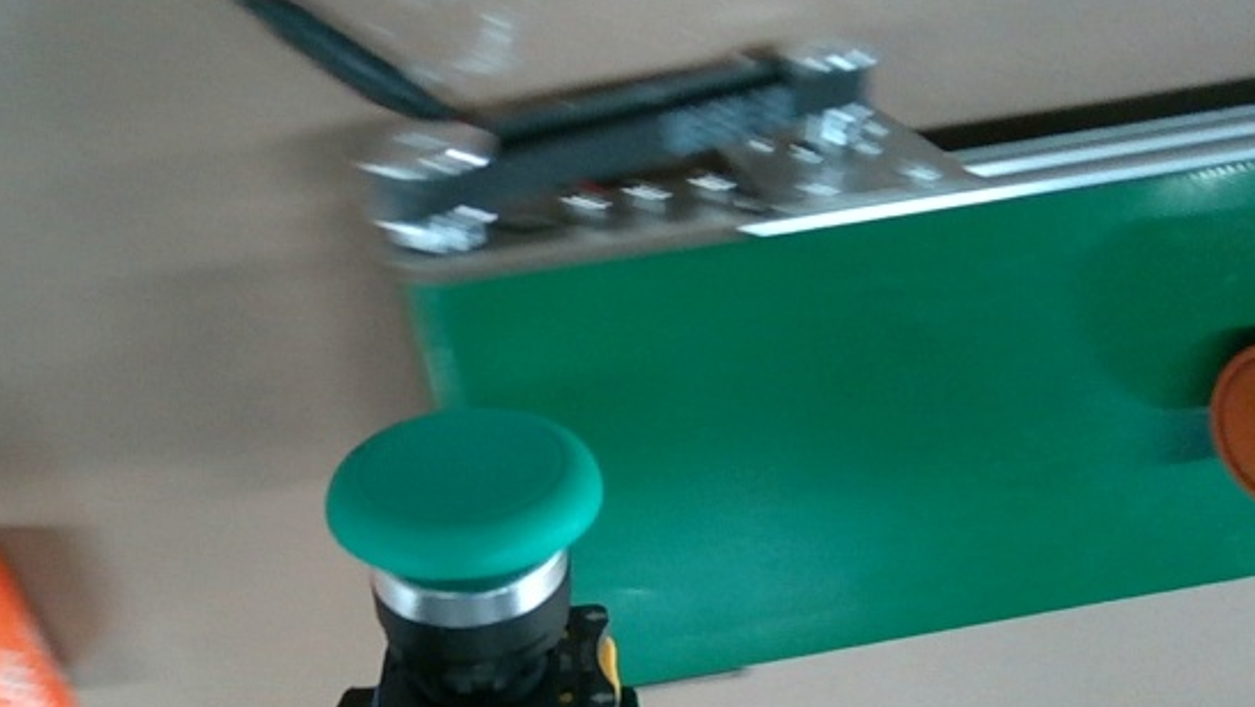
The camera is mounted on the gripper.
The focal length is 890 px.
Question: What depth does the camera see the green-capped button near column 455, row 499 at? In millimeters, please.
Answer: 122 millimeters

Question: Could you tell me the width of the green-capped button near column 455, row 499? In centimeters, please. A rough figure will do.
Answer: 4 centimeters

